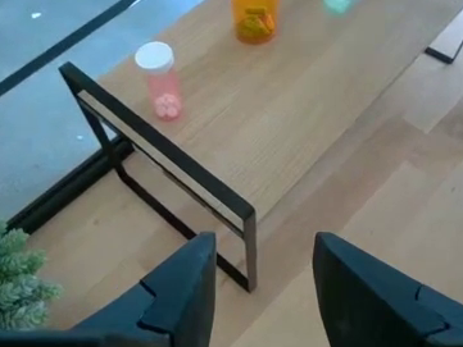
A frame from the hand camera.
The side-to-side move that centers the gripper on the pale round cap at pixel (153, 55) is 0.060 metres left.
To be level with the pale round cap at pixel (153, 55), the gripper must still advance 0.205 metres.
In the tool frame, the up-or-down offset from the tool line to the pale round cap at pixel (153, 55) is 0.042 metres up.
